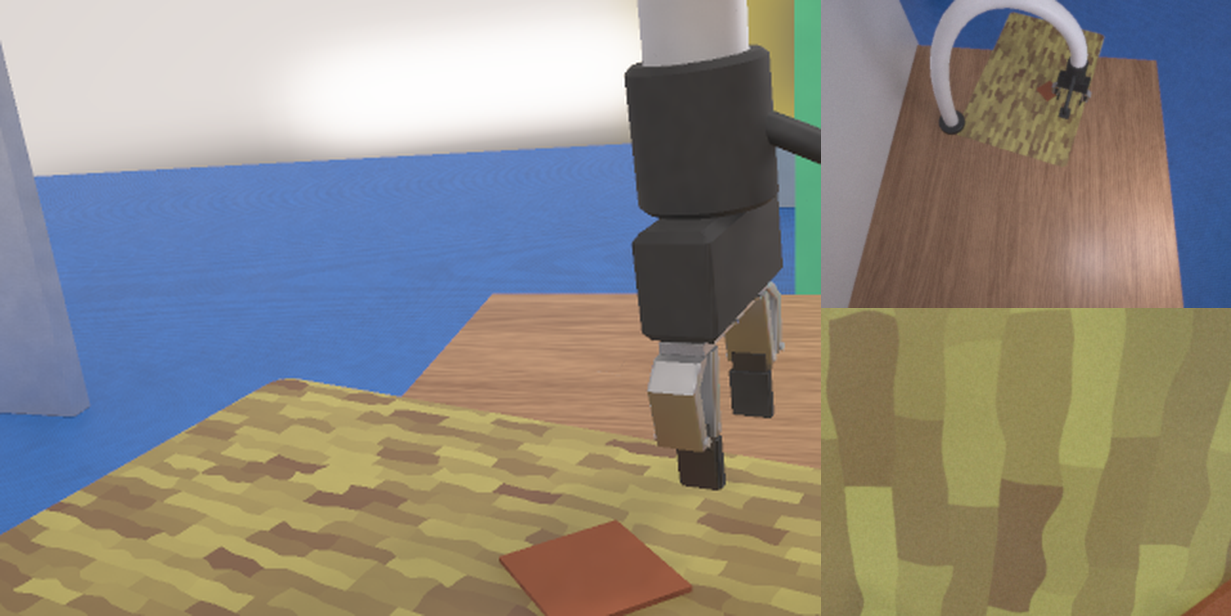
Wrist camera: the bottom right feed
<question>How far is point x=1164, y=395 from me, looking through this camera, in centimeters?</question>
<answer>12.9 centimeters</answer>
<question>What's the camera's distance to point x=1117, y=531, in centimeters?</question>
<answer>14.6 centimeters</answer>
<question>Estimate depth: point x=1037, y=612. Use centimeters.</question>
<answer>15.7 centimeters</answer>
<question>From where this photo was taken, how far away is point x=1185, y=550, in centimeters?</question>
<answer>15.1 centimeters</answer>
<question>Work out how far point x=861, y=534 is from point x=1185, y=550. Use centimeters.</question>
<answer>8.3 centimeters</answer>
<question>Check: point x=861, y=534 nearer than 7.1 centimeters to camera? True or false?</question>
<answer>false</answer>
